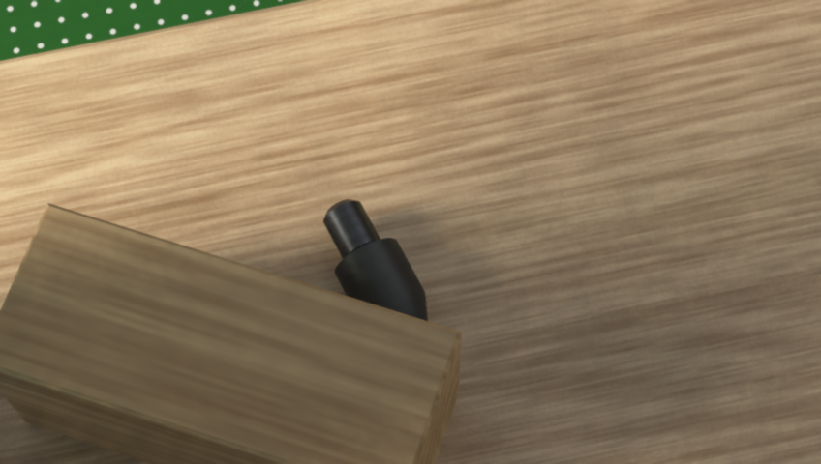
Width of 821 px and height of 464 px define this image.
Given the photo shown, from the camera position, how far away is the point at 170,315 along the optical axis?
354 millimetres

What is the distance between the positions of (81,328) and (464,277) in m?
0.096

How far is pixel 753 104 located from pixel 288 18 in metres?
0.116

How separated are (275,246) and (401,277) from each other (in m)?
0.036

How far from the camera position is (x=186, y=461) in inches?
14.75

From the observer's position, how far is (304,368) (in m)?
0.350

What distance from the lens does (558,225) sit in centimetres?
41.1

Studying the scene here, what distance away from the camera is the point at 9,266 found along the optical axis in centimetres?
40.9

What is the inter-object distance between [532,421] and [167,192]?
10.3 centimetres

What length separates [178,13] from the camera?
1.267 m

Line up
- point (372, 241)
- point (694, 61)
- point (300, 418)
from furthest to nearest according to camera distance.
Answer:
point (694, 61), point (372, 241), point (300, 418)

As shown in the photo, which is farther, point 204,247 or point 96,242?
point 204,247

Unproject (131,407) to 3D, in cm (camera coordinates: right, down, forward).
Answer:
(-5.6, 3.5, 34.7)

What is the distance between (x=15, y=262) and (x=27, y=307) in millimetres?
56

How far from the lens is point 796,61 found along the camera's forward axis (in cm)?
42.6

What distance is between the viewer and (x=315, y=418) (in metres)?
0.346

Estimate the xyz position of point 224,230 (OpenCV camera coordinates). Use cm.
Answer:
(-4.4, 0.0, 41.2)

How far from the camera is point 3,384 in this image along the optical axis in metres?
0.362

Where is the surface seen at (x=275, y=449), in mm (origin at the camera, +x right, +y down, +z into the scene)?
(-27, 43, 344)

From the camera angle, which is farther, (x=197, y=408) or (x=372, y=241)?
(x=372, y=241)

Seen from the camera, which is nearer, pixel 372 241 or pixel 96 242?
pixel 96 242

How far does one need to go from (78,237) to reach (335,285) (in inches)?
2.73

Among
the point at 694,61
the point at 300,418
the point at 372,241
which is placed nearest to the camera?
the point at 300,418
